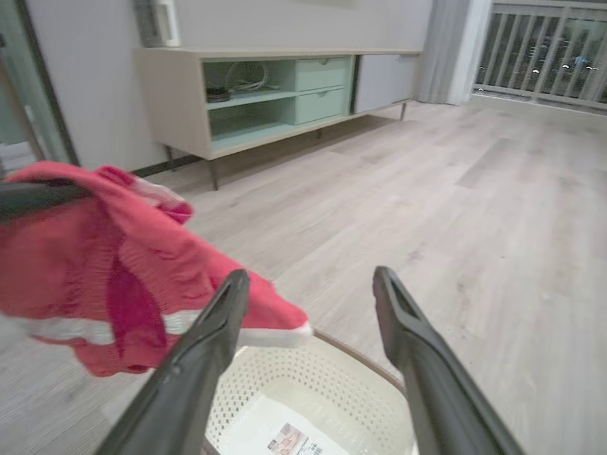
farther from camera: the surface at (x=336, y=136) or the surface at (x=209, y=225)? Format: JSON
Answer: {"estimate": "surface at (x=336, y=136)"}
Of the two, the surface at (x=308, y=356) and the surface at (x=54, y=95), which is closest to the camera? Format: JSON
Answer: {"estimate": "surface at (x=308, y=356)"}
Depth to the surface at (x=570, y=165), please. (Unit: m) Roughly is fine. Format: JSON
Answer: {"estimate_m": 1.9}
